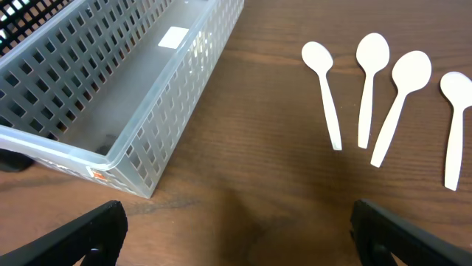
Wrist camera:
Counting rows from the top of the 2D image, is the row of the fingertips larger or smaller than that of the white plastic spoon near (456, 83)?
larger
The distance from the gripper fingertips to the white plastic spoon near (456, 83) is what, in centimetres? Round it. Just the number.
32
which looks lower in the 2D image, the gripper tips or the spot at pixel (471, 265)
the spot at pixel (471, 265)
